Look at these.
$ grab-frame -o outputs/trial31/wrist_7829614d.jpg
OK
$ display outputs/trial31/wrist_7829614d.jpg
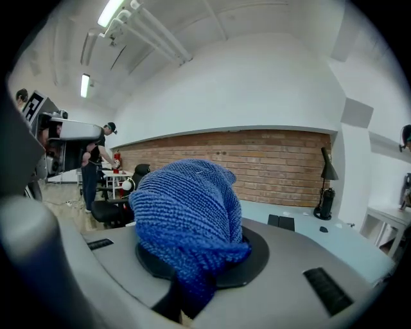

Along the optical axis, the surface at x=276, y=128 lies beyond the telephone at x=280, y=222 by 380 mm.
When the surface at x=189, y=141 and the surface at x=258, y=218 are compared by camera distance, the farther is the surface at x=189, y=141.
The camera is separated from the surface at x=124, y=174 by 1581 mm.
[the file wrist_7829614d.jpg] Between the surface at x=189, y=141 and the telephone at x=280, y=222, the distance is 1142 mm.
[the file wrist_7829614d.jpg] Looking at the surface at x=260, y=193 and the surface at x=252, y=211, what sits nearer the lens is the surface at x=252, y=211.
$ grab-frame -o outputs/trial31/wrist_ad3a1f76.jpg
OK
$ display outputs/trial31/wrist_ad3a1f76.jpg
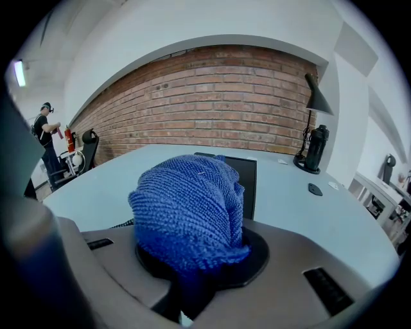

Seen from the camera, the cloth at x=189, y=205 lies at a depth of 56 mm.
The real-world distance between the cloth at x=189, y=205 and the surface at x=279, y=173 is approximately 402 mm.
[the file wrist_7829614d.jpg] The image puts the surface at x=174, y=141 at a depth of 1313 mm.
